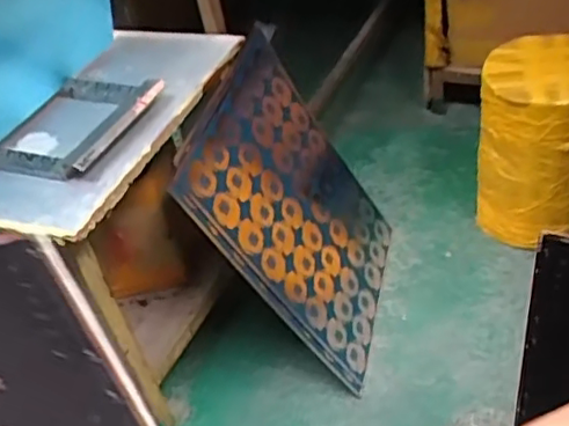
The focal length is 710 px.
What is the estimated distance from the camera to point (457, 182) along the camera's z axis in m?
1.54

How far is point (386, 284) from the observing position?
1309mm

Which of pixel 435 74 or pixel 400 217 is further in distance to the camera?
pixel 435 74

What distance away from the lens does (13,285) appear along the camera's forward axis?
0.40m

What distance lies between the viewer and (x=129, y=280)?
113.6 cm

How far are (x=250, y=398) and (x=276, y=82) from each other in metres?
0.53

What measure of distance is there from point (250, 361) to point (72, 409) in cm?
85.5

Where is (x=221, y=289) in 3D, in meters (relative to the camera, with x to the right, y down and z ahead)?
(-0.102, 0.126, 1.163)

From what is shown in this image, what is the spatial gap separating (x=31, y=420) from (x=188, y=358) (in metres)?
0.86

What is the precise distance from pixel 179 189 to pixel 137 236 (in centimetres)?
19.2

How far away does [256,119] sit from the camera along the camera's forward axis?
111.5cm

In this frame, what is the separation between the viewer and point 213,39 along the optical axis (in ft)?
3.56

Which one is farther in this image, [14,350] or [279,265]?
[279,265]

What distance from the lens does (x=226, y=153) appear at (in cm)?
102.1

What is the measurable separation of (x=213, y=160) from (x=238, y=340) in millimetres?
354

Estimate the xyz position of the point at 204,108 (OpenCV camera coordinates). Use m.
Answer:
(-0.112, -0.147, 1.001)

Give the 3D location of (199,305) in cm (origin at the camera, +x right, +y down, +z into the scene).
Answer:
(-13.6, 14.9, 114.8)

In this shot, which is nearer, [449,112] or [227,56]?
[227,56]

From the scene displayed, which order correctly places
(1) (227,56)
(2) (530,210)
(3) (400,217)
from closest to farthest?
(1) (227,56) < (2) (530,210) < (3) (400,217)

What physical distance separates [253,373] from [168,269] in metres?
0.23

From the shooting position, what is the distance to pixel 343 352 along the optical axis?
116.6 cm

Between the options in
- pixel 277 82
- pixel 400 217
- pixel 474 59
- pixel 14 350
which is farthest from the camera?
pixel 474 59

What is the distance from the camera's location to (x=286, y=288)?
107.4 cm
